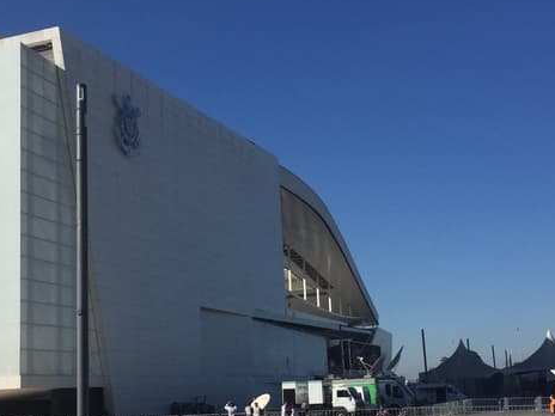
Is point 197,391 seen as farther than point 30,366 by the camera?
Yes

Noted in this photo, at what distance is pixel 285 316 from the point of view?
77.0 meters

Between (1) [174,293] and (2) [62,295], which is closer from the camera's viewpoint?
(2) [62,295]

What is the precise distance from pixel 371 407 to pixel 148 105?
1081 inches

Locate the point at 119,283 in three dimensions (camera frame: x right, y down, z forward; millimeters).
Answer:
(-10195, 4882, 50470)

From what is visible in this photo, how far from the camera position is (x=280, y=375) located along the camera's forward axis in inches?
2896

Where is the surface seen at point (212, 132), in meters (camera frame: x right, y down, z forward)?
(-5.54, -6.44, 67.34)

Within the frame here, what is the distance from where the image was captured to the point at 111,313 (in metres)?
49.1

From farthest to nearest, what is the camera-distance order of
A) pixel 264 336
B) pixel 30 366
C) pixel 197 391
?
pixel 264 336, pixel 197 391, pixel 30 366

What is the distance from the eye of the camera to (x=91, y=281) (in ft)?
158

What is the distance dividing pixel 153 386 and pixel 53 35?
23.5 m

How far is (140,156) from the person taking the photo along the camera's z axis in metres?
55.3

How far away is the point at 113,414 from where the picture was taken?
47.7 metres

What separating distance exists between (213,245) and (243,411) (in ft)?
47.0

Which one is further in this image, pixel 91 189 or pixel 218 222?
pixel 218 222

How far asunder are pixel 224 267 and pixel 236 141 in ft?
40.4

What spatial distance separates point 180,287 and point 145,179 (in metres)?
8.57

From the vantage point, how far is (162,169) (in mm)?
58089

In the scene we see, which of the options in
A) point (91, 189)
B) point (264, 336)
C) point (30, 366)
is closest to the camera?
point (30, 366)

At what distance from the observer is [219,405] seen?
6141cm

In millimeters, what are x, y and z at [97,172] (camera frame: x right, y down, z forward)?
(-11492, -2258, 50210)

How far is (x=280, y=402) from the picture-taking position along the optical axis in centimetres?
6304

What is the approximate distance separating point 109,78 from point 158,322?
55.5ft
